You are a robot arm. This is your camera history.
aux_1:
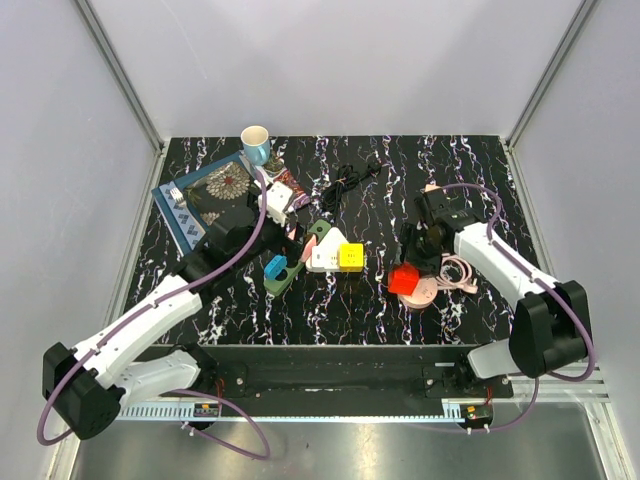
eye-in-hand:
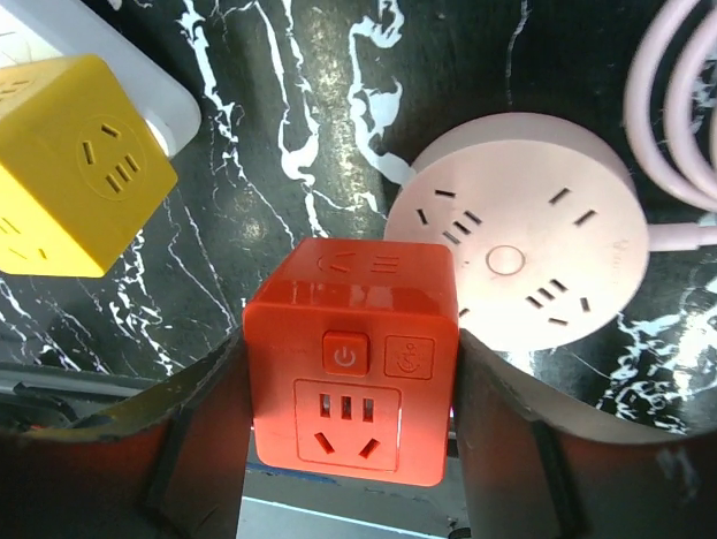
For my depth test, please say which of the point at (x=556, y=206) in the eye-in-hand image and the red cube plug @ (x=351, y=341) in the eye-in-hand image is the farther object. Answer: The point at (x=556, y=206) in the eye-in-hand image
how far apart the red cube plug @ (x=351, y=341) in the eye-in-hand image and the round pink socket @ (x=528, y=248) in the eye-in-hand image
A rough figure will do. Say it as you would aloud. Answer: Nine centimetres
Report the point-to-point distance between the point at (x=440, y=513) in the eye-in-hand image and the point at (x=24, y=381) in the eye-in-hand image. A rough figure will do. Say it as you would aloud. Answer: Forty-two centimetres
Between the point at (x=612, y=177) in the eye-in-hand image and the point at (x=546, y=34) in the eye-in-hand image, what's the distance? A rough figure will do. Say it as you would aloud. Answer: Five centimetres
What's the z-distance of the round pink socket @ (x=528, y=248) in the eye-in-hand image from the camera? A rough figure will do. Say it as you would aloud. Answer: Seventeen centimetres
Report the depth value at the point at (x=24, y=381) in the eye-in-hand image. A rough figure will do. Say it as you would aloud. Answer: Forty-five centimetres
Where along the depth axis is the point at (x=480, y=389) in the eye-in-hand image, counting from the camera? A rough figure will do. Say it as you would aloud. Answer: Eleven centimetres
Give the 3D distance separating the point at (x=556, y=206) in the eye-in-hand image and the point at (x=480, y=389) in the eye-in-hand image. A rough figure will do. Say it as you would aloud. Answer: Nine centimetres
